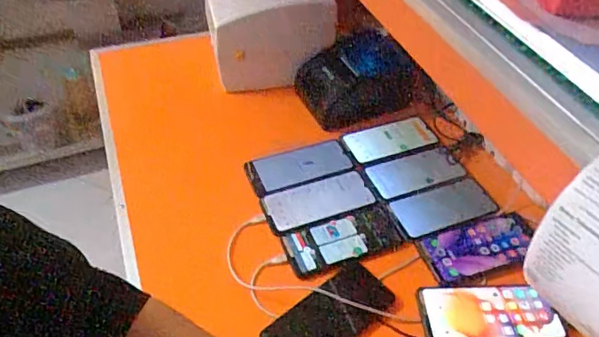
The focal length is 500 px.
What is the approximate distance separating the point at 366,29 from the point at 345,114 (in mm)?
214

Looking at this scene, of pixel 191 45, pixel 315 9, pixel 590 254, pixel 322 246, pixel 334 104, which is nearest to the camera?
pixel 590 254

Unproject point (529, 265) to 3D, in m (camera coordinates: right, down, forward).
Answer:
(0.173, 0.073, 0.374)

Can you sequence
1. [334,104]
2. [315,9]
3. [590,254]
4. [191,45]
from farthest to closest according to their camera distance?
[191,45] > [334,104] > [315,9] > [590,254]

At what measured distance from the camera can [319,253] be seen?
67.6 centimetres

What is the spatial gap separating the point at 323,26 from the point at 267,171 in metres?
0.25

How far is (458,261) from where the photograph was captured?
66.7 centimetres

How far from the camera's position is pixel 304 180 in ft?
2.53

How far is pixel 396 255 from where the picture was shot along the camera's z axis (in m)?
0.68

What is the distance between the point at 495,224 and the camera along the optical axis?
28.13 inches

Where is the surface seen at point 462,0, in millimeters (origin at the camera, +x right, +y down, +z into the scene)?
(157, -161, 477)

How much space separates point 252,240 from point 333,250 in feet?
0.37

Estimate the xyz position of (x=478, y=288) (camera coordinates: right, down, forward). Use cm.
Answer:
(23.1, 15.5, 64.0)

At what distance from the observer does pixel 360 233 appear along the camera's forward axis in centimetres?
69.7

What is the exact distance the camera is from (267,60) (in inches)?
36.76

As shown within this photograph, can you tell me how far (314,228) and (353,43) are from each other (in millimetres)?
316

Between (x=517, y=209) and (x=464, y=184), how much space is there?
0.283ft

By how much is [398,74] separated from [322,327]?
0.46 meters

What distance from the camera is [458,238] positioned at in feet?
2.27

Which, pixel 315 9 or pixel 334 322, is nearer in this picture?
pixel 334 322

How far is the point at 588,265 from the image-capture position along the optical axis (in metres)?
0.32

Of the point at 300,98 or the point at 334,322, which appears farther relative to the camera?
the point at 300,98

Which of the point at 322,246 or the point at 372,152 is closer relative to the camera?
the point at 322,246
